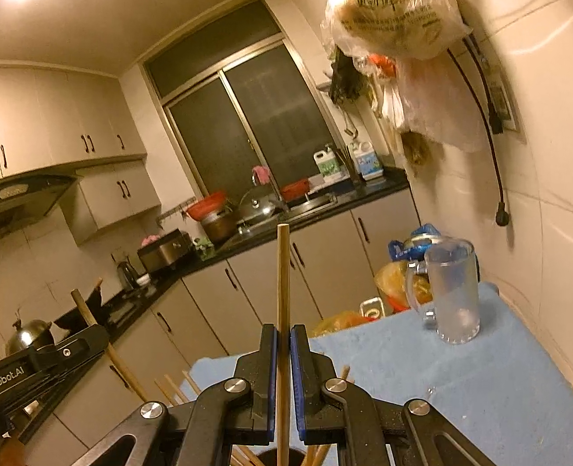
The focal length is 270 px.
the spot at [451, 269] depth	0.32 metres
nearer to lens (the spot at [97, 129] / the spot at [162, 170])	the spot at [97, 129]
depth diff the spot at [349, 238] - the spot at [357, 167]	-0.31 metres
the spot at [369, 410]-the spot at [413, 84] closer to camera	the spot at [369, 410]
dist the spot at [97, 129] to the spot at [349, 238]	1.79 metres
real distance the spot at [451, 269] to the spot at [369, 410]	0.32 metres
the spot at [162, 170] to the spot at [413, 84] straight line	1.98 metres
